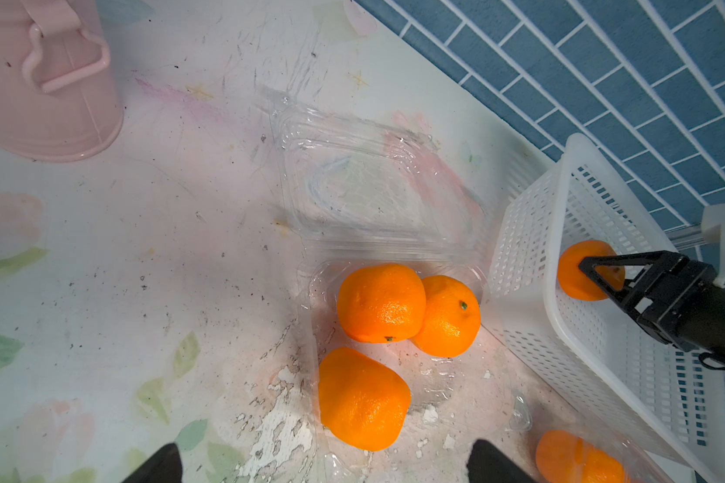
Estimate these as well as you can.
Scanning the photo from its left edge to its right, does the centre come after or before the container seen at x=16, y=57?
after
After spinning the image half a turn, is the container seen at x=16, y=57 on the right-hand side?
yes
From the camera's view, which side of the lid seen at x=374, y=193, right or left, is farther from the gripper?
right
